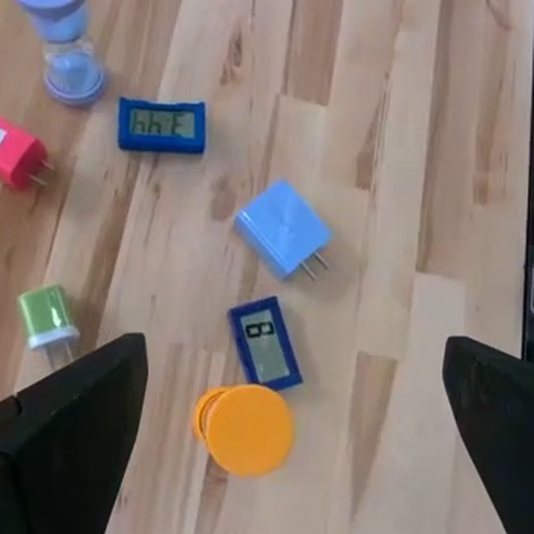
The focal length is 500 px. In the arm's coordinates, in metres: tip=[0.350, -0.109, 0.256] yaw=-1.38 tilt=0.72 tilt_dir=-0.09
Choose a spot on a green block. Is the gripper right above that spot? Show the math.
Green block: at (45, 315)
Where the gripper would land: (205, 414)
Offset right in the picture ≈ -0.091 m
Offset up in the picture ≈ 0.061 m
Picture right, in the arm's axes = (cos(yaw), sin(yaw)) = (cos(-1.38), sin(-1.38)) = (0.190, -0.982)
Picture up, in the arm's axes = (-sin(yaw), cos(yaw)) = (0.982, 0.190)
Move = offset right × picture right + offset up × picture up = -0.091 × (0.190, -0.982) + 0.061 × (0.982, 0.190) = (0.043, 0.101) m
New position = tip + move = (0.350, -0.109) + (0.043, 0.101) = (0.393, -0.008) m
Length of the move = √(0.043² + 0.101²) = 0.110 m
Lined up (within 0.02 m)? 0.110 ≥ 0.02, so no
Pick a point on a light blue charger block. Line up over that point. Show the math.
Light blue charger block: at (285, 230)
Where the gripper would land: (205, 414)
Offset right in the picture ≈ 0.059 m
Offset up in the picture ≈ 0.127 m
Picture right, in the arm's axes = (cos(yaw), sin(yaw)) = (cos(-1.38), sin(-1.38)) = (0.190, -0.982)
Picture up, in the arm's axes = (-sin(yaw), cos(yaw)) = (0.982, 0.190)
Move = offset right × picture right + offset up × picture up = 0.059 × (0.190, -0.982) + 0.127 × (0.982, 0.190) = (0.136, -0.034) m
New position = tip + move = (0.350, -0.109) + (0.136, -0.034) = (0.486, -0.143) m
Length of the move = √(0.136² + (-0.034)²) = 0.140 m
Lined up before the move (within 0.02 m)? 0.140 ≥ 0.02, so no
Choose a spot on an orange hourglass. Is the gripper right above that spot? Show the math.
Orange hourglass: at (244, 426)
Where the gripper would land: (205, 414)
Offset right in the picture ≈ 0.018 m
Offset up in the picture ≈ -0.006 m
Picture right, in the arm's axes = (cos(yaw), sin(yaw)) = (cos(-1.38), sin(-1.38)) = (0.190, -0.982)
Picture up, in the arm's axes = (-sin(yaw), cos(yaw)) = (0.982, 0.190)
Move = offset right × picture right + offset up × picture up = 0.018 × (0.190, -0.982) + (-0.006) × (0.982, 0.190) = (-0.002, -0.019) m
New position = tip + move = (0.350, -0.109) + (-0.002, -0.019) = (0.348, -0.128) m
Length of the move = √((-0.002)² + (-0.019)²) = 0.019 m
Lined up (within 0.02 m)? 0.019 < 0.02, so yes
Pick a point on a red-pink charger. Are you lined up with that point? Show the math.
Red-pink charger: at (3, 152)
Where the gripper would land: (205, 414)
Offset right in the picture ≈ -0.127 m
Offset up in the picture ≈ 0.164 m
Picture right, in the arm's axes = (cos(yaw), sin(yaw)) = (cos(-1.38), sin(-1.38)) = (0.190, -0.982)
Picture up, in the arm's axes = (-sin(yaw), cos(yaw)) = (0.982, 0.190)
Move = offset right × picture right + offset up × picture up = -0.127 × (0.190, -0.982) + 0.164 × (0.982, 0.190) = (0.137, 0.156) m
New position = tip + move = (0.350, -0.109) + (0.137, 0.156) = (0.487, 0.047) m
Length of the move = √(0.137² + 0.156²) = 0.208 m
Lined up (within 0.02 m)? 0.208 ≥ 0.02, so no
